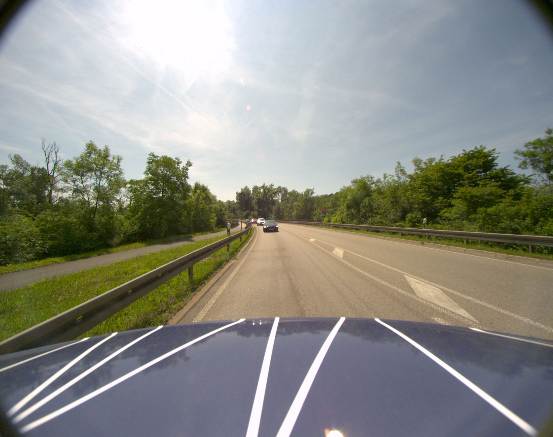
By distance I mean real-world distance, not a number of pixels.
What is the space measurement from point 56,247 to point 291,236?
566 inches

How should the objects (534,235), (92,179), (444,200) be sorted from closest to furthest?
(534,235) < (92,179) < (444,200)

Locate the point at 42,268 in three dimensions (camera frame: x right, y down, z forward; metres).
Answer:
(-8.93, 1.80, 7.38)

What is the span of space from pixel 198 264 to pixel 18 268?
26.1ft

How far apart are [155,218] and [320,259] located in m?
14.0

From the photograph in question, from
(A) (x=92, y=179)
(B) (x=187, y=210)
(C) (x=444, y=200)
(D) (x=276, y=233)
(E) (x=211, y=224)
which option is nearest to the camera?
(A) (x=92, y=179)

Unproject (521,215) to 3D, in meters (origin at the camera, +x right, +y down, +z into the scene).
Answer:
(10.70, -0.21, 8.52)

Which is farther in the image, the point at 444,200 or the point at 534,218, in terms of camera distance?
the point at 444,200

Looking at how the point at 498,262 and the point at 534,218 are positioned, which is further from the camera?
the point at 534,218

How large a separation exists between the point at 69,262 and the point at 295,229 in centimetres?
2115

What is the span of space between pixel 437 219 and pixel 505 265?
10.3 meters

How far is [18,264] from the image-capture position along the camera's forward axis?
781cm

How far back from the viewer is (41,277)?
656 cm

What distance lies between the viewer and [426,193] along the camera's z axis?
57.5 ft

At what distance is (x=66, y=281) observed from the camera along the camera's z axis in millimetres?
5629

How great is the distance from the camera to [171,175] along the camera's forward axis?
16332mm

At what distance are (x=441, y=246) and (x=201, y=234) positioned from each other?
17.7m

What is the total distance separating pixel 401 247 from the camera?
1001 cm

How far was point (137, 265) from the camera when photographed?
7.12 meters

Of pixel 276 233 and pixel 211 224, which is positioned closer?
pixel 276 233

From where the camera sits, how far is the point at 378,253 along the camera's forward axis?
870cm

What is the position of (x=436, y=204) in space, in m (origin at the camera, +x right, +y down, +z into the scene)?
(11.74, -1.19, 14.36)

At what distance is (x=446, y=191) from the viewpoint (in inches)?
573
